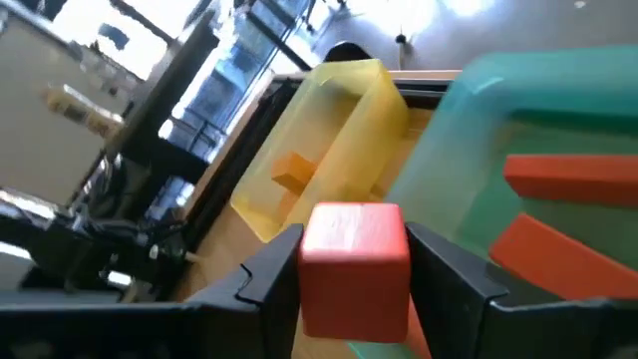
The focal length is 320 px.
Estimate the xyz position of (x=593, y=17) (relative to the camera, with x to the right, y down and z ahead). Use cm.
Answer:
(99.9, -60.9, 119.6)

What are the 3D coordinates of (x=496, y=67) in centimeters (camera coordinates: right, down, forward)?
(10.9, -7.2, 20.4)

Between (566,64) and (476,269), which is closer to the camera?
(476,269)

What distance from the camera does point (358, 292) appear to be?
0.09 metres

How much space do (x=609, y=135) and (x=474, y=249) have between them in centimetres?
10.4

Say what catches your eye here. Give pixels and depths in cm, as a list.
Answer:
- red block (355, 264): 8.3 cm
- teal bin (539, 110): 21.7 cm

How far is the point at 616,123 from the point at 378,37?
7.552 feet

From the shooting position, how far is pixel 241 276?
68 millimetres

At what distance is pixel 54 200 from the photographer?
2.58 metres

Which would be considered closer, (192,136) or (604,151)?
(604,151)

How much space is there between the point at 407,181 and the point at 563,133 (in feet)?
0.36

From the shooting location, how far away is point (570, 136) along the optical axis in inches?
8.12

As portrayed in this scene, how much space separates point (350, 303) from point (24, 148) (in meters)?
3.23

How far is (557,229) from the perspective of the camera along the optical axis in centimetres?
18.5

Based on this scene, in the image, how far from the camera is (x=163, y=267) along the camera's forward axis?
1.651 ft

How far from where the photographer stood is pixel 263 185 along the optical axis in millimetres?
381

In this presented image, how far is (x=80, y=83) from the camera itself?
2422 millimetres

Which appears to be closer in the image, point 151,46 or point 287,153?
point 287,153
